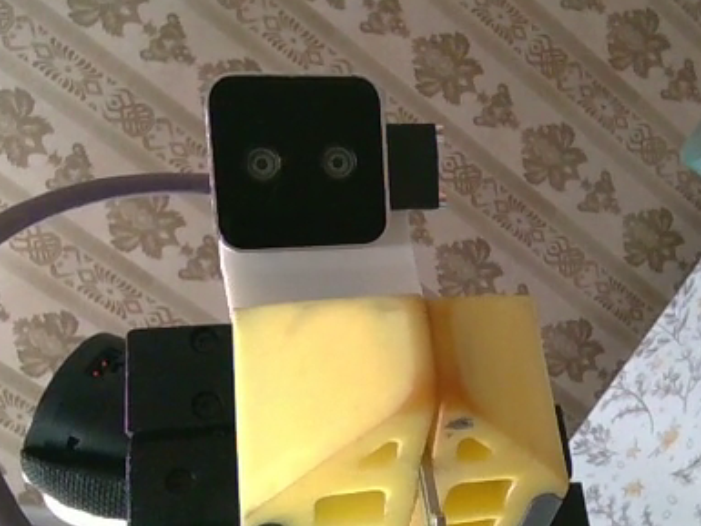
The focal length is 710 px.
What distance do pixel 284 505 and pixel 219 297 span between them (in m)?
0.60

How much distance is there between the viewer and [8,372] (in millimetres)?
680

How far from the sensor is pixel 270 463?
96 mm

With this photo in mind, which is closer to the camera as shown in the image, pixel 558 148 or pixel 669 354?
pixel 669 354

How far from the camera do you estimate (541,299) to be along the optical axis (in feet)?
2.31

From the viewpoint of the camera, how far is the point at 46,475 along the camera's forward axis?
22.5 cm

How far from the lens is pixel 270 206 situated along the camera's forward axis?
164 millimetres

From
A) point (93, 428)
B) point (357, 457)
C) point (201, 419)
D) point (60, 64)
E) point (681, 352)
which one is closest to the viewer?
point (357, 457)

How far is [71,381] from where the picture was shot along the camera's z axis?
0.757ft

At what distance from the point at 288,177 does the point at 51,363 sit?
0.59 m

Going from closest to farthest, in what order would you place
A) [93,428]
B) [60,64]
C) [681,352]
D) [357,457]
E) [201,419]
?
[357,457]
[201,419]
[93,428]
[681,352]
[60,64]

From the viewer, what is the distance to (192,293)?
685mm

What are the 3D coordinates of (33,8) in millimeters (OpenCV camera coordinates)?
(-267, -215, 665)

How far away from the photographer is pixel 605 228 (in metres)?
0.70

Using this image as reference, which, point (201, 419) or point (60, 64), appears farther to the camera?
point (60, 64)

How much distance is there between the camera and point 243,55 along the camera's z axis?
0.68 m

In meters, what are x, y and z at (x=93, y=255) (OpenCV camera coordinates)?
(-0.229, -0.005, 0.679)

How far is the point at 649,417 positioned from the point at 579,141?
0.960ft

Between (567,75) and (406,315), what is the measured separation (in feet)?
2.19

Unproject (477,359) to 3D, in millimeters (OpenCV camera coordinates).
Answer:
(17, 13, 91)

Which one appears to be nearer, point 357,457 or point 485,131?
point 357,457

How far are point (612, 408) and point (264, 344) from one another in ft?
1.84

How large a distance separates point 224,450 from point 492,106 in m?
0.58
